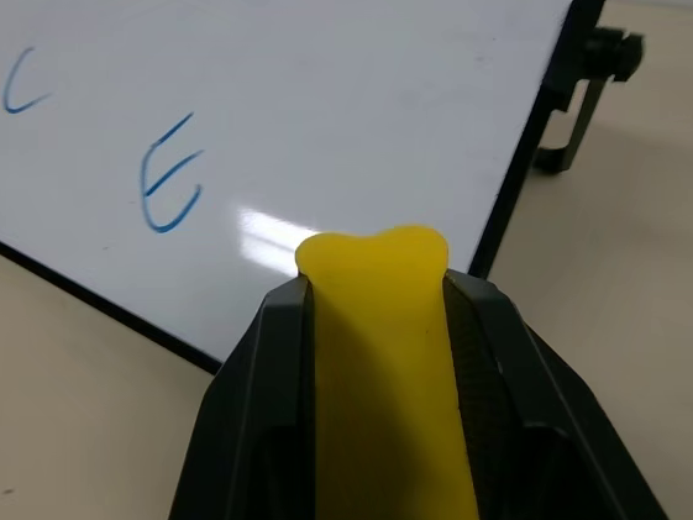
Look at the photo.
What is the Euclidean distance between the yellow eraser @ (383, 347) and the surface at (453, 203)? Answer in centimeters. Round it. 6
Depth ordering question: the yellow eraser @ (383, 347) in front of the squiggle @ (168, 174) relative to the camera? Yes
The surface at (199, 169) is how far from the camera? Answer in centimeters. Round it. 17
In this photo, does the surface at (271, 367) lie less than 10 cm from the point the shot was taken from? Yes
